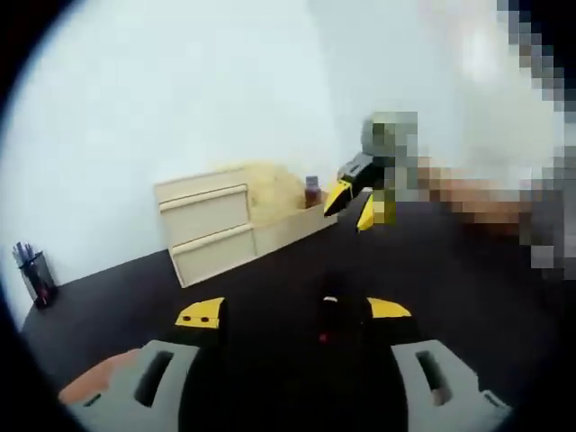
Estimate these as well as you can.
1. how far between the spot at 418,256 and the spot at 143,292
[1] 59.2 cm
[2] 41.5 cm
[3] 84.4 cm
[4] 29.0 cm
2
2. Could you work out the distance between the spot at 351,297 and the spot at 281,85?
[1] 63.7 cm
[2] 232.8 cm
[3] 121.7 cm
1
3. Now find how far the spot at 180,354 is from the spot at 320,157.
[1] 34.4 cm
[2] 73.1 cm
2
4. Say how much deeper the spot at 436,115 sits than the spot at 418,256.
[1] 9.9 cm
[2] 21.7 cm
2
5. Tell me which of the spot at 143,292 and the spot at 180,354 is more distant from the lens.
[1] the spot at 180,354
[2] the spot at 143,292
2
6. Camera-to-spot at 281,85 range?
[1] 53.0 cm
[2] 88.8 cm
1
